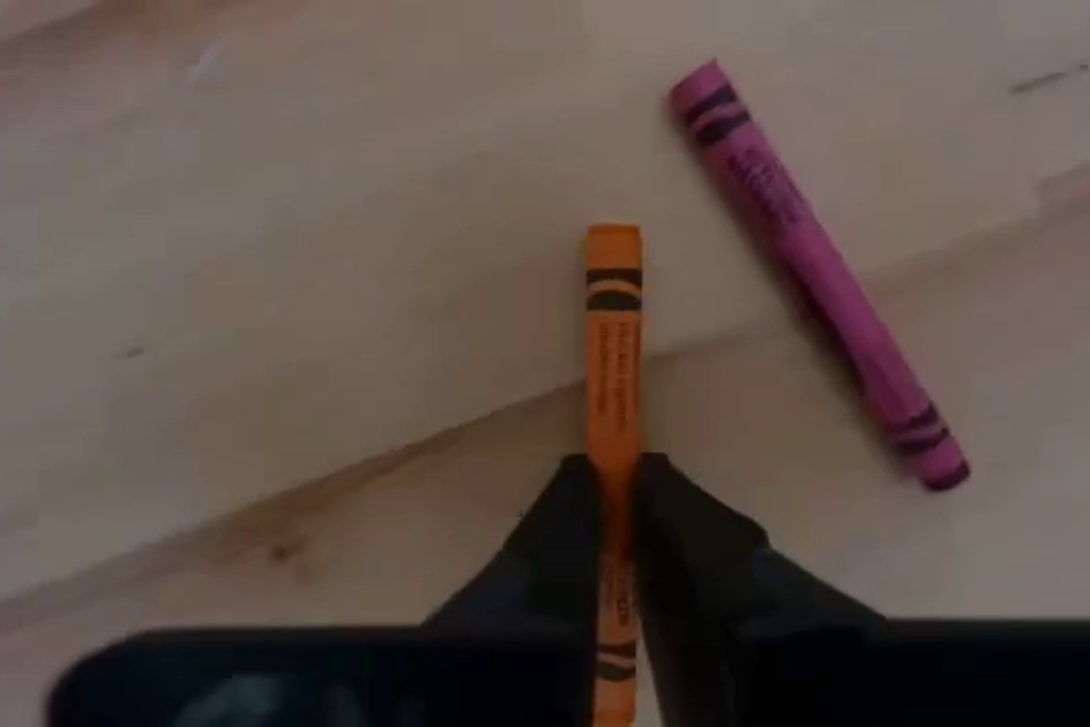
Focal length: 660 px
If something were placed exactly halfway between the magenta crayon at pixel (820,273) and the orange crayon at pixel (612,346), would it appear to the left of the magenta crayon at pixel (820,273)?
Yes
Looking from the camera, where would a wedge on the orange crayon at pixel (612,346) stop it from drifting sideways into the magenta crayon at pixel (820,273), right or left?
Right
